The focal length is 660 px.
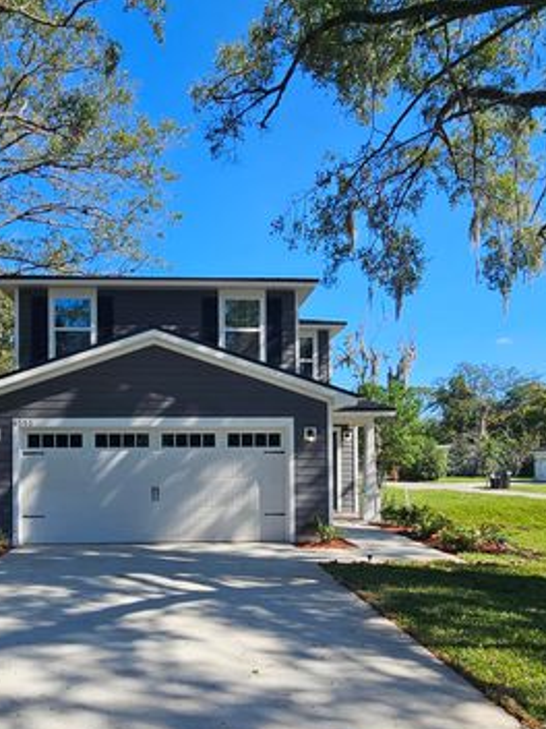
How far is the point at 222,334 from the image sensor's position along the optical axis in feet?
50.4

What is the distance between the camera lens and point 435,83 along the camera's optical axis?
38.1 ft

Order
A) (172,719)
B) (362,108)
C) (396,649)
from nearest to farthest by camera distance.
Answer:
(172,719), (396,649), (362,108)

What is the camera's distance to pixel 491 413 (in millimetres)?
71569

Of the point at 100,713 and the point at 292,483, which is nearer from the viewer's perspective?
the point at 100,713

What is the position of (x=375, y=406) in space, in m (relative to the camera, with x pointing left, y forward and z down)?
(-2.31, 15.72, 1.06)

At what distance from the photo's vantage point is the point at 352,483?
1920 centimetres

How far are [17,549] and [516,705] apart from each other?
8977 mm

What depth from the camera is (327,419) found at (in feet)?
42.4

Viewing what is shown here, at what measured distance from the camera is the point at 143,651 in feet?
16.8

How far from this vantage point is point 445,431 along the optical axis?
7217 cm

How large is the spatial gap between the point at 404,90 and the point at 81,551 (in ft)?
30.3

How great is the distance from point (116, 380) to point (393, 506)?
8398 mm

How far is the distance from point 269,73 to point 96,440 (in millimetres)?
6690

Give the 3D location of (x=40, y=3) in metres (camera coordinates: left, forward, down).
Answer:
(5.42, 16.09, -8.15)

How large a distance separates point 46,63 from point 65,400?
11089mm

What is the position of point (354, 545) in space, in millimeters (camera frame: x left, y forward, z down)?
(-1454, 11895, 3306)

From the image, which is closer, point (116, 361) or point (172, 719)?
point (172, 719)

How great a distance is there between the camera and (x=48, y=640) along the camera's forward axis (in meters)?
5.30

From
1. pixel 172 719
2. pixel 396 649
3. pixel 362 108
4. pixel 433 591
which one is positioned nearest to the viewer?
pixel 172 719

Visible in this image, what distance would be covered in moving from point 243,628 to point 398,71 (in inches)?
356

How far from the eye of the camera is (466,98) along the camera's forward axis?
10.9m

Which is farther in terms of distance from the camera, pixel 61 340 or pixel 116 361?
pixel 61 340
